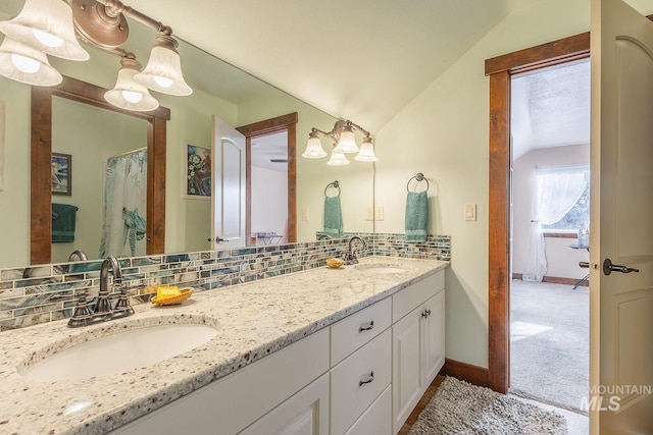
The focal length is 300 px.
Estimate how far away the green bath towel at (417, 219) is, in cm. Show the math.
Edge pixels: (417, 192), (415, 242)
Actual span ≈ 36.6 cm
Span in the image = √((417 - 415)² + (242 - 192)²) = 50 px
Distance from the camera = focal length · actual span / span in the image = 300 · 36.6 / 50 = 219.6 cm
